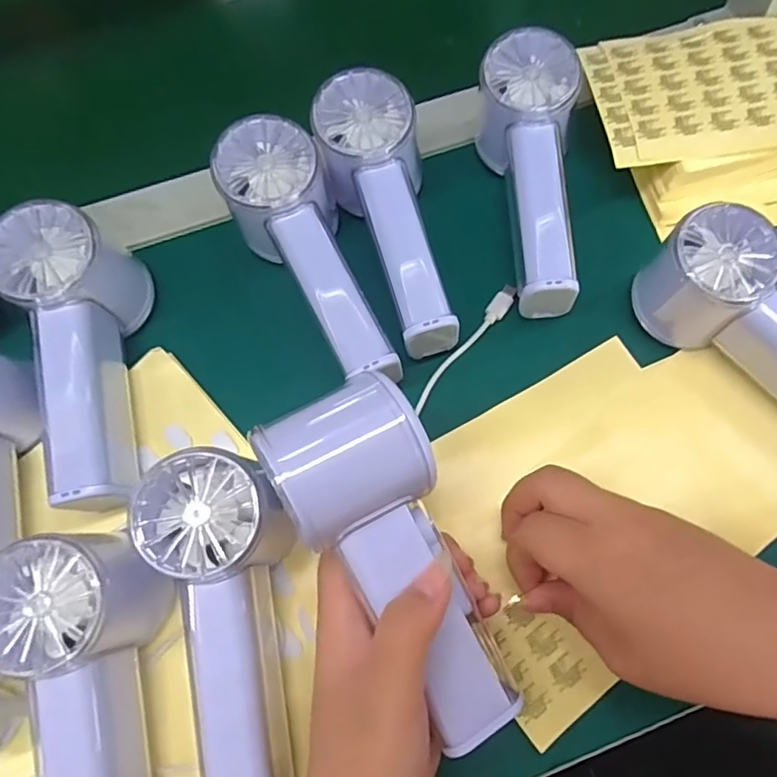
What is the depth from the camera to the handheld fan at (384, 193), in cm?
31.6
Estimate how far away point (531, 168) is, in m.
0.295
